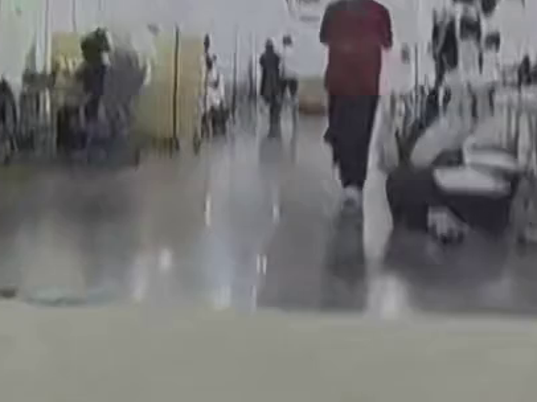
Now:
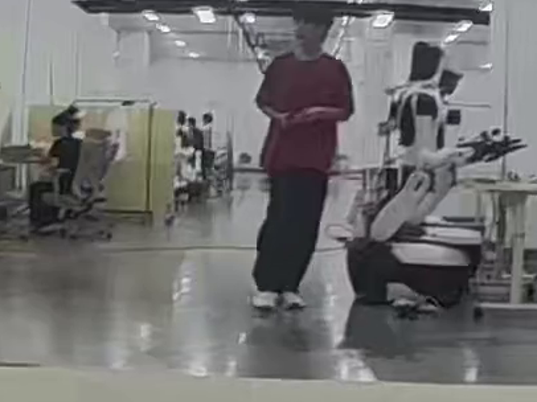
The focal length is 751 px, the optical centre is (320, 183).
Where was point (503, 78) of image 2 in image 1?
out of view
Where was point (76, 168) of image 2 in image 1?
[101, 94]
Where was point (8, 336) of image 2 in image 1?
[38, 267]
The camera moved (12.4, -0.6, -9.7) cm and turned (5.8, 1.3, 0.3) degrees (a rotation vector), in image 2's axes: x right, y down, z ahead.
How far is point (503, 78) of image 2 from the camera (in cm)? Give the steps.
Match in image 1: out of view, so can't triangulate
Depth: about 646.9 cm
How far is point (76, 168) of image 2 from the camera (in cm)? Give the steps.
Match in image 1: (101, 94)
Lens distortion: too large to triangulate
Depth: about 682.9 cm
